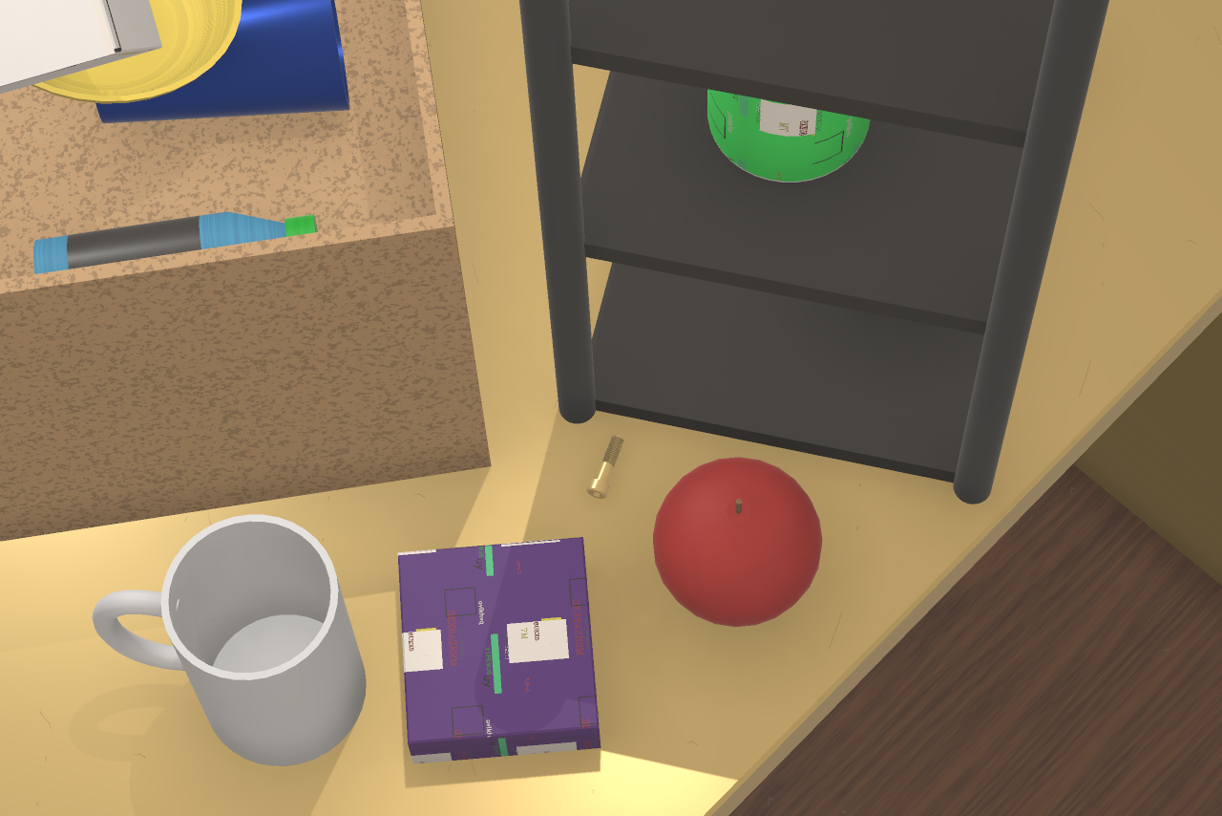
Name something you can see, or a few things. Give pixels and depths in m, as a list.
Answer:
- bolt (605, 469): 1.246 m
- mug (253, 624): 1.223 m

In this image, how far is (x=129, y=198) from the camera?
131.6 centimetres

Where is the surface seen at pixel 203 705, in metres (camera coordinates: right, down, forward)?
(-0.168, 0.123, 1.168)

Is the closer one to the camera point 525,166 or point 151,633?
point 151,633

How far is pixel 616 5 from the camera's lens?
100.3 cm

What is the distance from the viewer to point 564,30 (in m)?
0.981

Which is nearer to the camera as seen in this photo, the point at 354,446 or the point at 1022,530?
the point at 354,446

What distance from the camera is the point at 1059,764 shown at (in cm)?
211.6

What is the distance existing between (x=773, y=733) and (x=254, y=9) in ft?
1.318

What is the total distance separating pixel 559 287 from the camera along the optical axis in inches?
45.15

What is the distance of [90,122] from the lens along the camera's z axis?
1.335m

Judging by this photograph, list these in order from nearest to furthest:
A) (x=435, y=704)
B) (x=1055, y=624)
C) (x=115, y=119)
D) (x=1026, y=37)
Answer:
(x=1026, y=37)
(x=435, y=704)
(x=115, y=119)
(x=1055, y=624)

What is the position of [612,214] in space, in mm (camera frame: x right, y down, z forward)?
(1, -77, 1132)

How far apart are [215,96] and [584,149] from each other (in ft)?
0.568

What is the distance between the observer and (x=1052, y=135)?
3.145 ft

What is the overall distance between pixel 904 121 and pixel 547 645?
312 millimetres

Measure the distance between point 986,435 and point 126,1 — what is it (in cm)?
39.3

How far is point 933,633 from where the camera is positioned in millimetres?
2163
